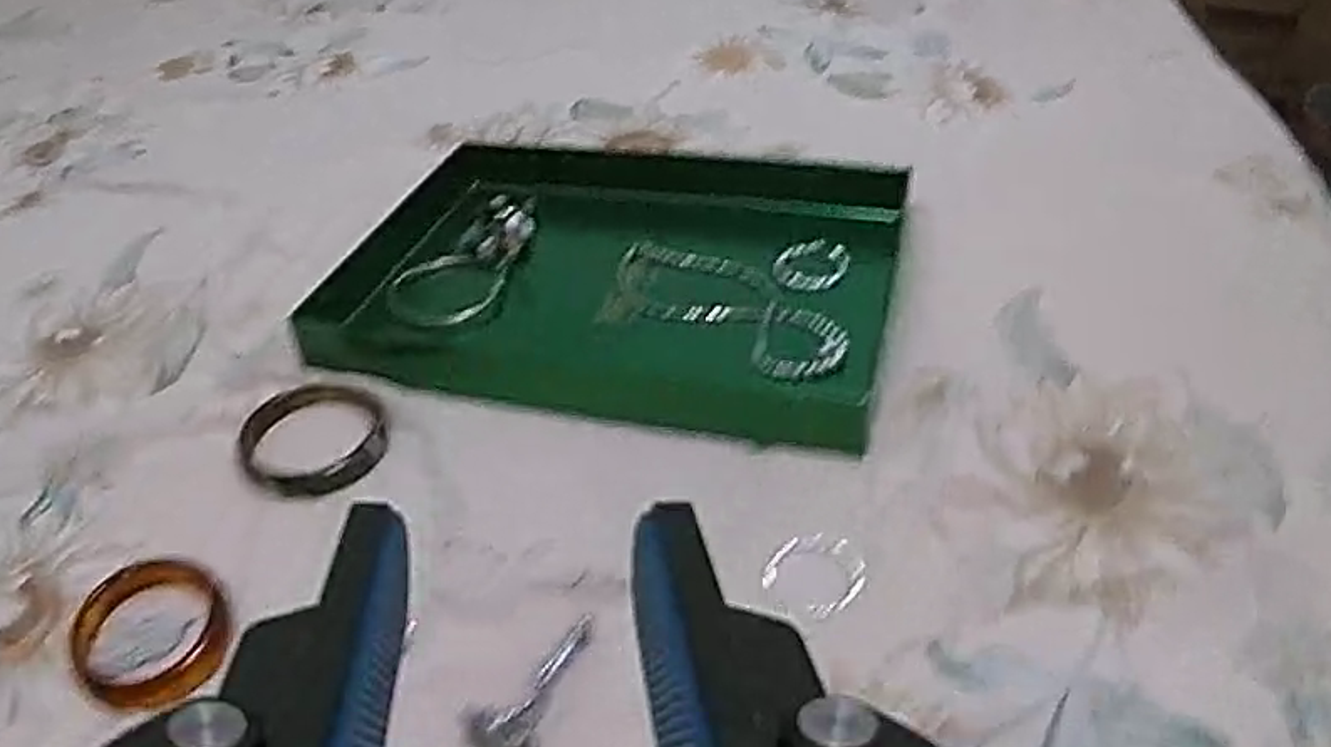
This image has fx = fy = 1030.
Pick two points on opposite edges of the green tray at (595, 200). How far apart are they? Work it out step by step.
Real span ≈ 30.4 cm
Opposite edges: (350, 253), (888, 313)
Span in pixels = √((888 - 350)² + (313 - 253)²) = 541 px
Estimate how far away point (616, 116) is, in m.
0.76
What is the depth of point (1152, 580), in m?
0.33
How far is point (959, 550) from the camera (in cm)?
37.3
